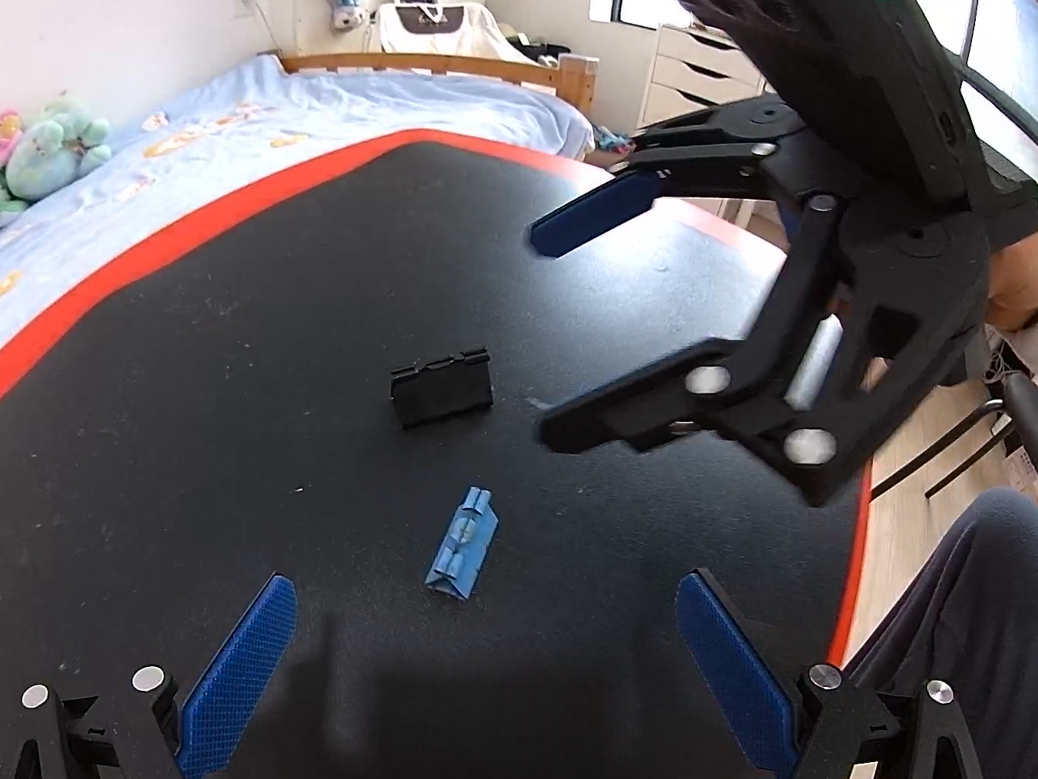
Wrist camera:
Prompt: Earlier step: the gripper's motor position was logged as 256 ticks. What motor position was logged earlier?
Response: The logged motor position was 256 ticks.

Prompt: Which lies at the greater depth: the black table at (98, 428) or the blue binder clip at (462, 545)?
Response: the black table

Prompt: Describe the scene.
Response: A dark tabletop with a red edge holds two small clips, one black and one blue, with black gripper fingers with blue pads at the bottom of the view. Another black gripper reaches in from the upper right. Behind the table are a bed with a light blue cover, plush toys and a white chest of drawers.

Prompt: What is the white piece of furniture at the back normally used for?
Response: Storing things in drawers

